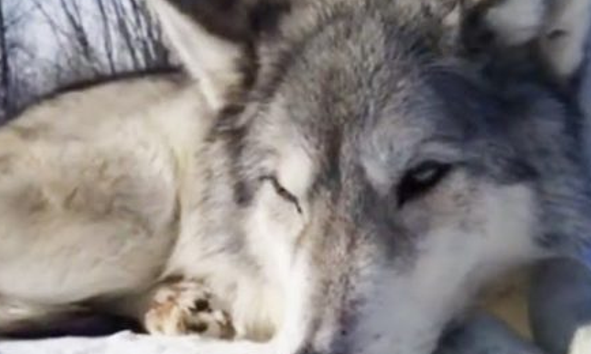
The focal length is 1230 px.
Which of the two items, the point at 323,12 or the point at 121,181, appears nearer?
the point at 323,12

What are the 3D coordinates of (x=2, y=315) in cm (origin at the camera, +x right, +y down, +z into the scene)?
(-73, 35, 311)

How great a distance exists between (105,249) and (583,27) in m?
1.36

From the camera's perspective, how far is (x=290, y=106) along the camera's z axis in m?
2.41

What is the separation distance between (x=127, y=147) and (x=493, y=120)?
1.28m

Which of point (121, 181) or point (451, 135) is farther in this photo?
point (121, 181)

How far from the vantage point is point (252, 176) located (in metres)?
2.57

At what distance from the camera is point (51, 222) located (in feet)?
10.5

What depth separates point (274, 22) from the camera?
8.91ft

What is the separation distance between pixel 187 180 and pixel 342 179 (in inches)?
43.8

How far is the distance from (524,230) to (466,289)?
0.72 ft

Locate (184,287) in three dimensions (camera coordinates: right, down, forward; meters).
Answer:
(-0.29, 0.29, 3.18)

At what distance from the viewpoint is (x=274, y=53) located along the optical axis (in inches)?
104

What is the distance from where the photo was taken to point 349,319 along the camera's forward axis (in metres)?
1.97

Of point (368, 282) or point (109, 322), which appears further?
point (109, 322)

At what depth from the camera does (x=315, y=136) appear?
229cm

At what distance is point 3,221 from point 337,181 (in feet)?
4.19

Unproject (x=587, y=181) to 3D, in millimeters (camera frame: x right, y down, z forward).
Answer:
(622, 10, 2604)

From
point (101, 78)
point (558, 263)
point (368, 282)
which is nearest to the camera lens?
point (368, 282)

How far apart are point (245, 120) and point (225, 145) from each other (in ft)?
0.45

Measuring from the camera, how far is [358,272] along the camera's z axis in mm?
2053

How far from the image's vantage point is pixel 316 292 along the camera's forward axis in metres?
2.03

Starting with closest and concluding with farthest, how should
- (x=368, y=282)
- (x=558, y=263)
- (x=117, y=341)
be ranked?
(x=368, y=282), (x=558, y=263), (x=117, y=341)
